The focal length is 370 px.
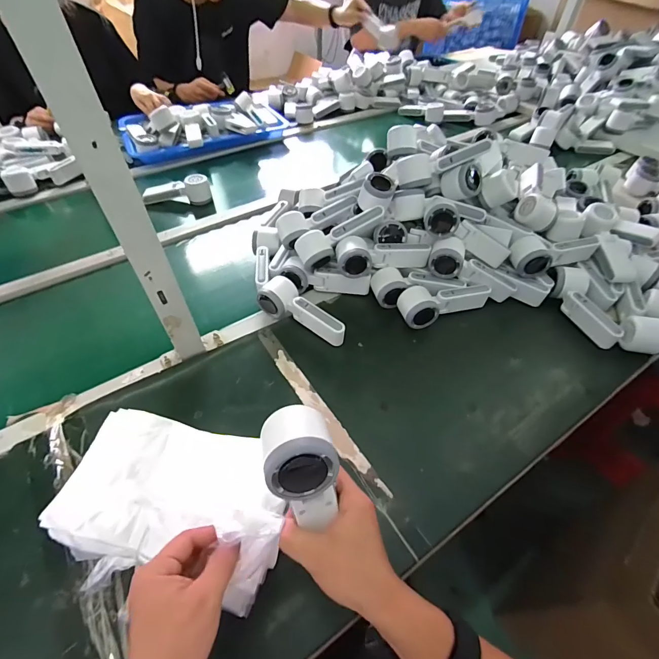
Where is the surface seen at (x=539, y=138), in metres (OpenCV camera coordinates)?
(0.606, -0.552, 1.065)

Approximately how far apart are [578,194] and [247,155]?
2.898 feet

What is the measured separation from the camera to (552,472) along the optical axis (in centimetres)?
113.1

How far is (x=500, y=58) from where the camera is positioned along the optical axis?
5.006ft

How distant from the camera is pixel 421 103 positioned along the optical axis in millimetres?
1245

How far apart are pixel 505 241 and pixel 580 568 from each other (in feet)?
2.168

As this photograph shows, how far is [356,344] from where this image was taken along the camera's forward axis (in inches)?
24.04

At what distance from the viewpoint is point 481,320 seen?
2.144 feet

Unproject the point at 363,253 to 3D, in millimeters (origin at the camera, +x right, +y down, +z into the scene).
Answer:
(57, -129, 622)

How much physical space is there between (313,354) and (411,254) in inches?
9.88

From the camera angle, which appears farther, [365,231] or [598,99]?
[598,99]

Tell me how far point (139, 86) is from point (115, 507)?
1.279 meters

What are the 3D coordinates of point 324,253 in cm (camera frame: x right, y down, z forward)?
(-0.9, -13.5, 65.0)

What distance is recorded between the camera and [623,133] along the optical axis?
1059 mm

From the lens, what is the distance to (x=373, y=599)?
299mm

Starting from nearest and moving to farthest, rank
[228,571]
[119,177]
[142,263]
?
1. [228,571]
2. [119,177]
3. [142,263]

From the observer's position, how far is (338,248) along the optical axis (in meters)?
0.644

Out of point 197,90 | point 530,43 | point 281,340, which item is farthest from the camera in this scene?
point 530,43

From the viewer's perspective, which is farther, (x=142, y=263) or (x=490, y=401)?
(x=490, y=401)

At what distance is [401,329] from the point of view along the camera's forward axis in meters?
0.657

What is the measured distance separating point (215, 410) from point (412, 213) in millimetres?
478

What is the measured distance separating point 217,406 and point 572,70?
1576mm

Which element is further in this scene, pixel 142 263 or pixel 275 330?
pixel 275 330
